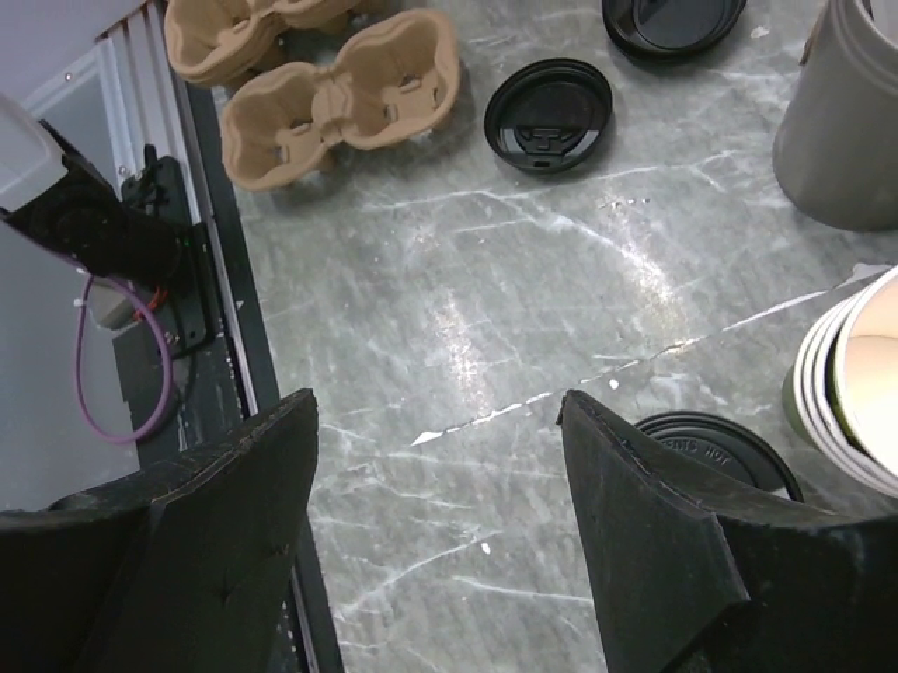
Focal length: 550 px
The distance separating the brown pulp cup carrier located at (390, 84) from the fingertips is 389 millimeters.
Measured sideways from the fingers, the position of the lid located at (550, 112) is 70 millimeters to the right.
In the pointing direction, the distance still to close between the jaws and the lid located at (550, 112) is 305 millimeters.
